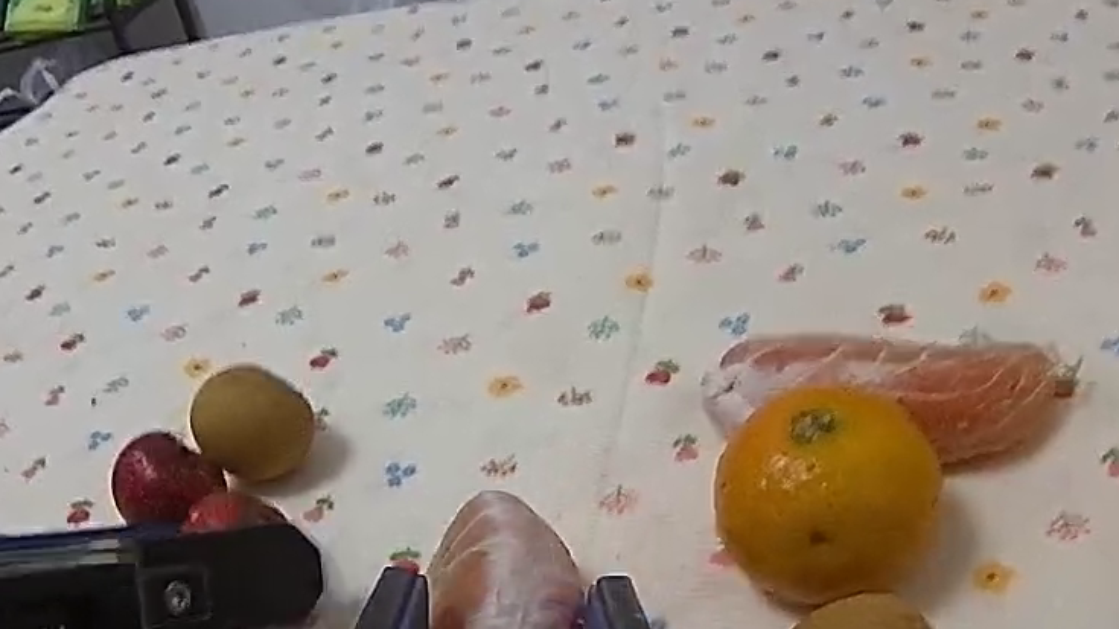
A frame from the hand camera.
If you stood where the camera is, facing the same way, which way, right or left, would you turn your head to look straight at the kiwi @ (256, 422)?
left
Suppose the planner flips the frame vertically. Which side, left or right, holds the kiwi?
left
